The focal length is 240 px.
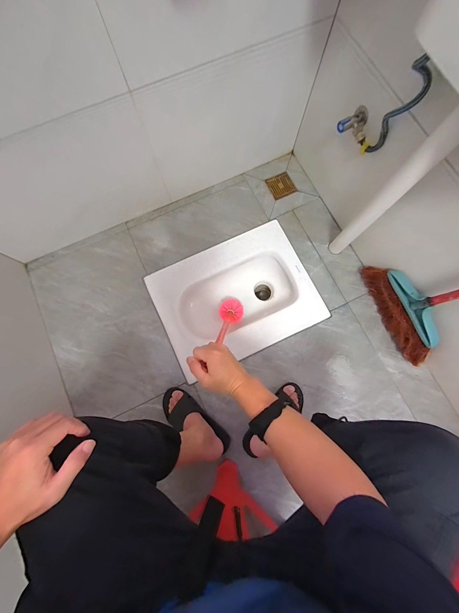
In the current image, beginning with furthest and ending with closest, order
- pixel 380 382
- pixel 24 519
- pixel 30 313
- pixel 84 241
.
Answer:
pixel 30 313 → pixel 84 241 → pixel 380 382 → pixel 24 519

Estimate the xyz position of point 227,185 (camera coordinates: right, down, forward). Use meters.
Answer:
(-0.008, -0.481, 0.946)

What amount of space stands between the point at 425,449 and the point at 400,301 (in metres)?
0.522

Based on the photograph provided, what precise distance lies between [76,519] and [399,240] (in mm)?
985

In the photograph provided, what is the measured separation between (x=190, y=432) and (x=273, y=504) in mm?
353

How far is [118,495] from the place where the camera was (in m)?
0.362

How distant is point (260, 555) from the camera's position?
35.5 cm

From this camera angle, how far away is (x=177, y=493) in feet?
2.343

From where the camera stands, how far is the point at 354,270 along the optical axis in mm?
872

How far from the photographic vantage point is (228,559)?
349 mm

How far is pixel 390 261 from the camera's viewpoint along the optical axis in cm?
78.0

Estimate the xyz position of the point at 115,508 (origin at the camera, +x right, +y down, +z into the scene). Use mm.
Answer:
(-170, 300, 353)

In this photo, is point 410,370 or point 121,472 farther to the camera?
point 410,370

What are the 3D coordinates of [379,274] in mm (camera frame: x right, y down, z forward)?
(484, -103, 768)

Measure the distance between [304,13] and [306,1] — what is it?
19 mm

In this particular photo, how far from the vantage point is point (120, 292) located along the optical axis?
33.92 inches

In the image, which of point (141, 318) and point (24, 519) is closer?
point (24, 519)

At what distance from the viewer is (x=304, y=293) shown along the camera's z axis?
0.850m

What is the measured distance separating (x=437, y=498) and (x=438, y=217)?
0.636 metres

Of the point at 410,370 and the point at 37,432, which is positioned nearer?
the point at 37,432

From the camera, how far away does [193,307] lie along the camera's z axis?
87.7cm

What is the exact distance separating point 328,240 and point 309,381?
52.0cm

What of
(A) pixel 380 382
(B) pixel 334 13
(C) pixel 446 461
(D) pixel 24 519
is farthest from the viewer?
(A) pixel 380 382
